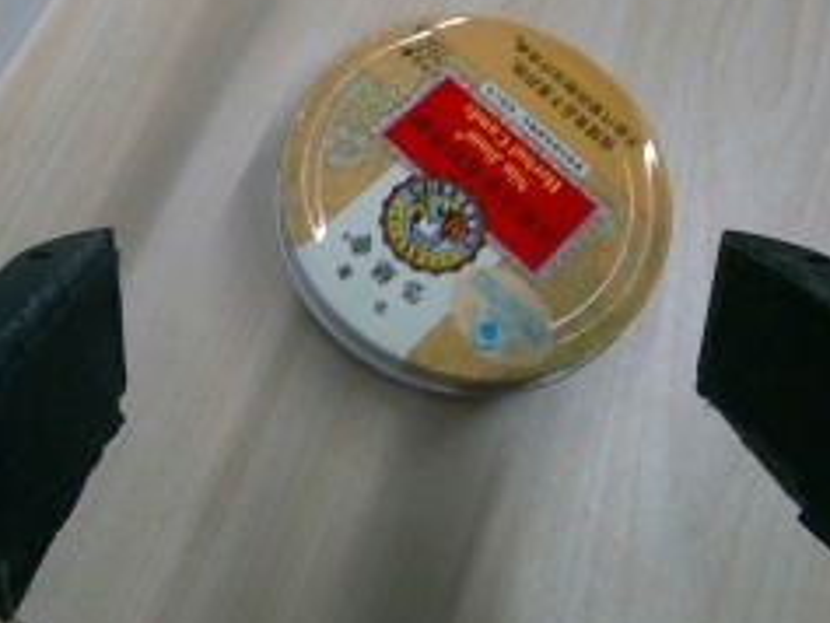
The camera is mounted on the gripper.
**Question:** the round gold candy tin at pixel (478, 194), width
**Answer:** 6.9 cm.

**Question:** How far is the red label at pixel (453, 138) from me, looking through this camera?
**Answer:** 13.8 cm.

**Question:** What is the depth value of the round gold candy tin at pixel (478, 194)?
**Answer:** 13.4 cm.

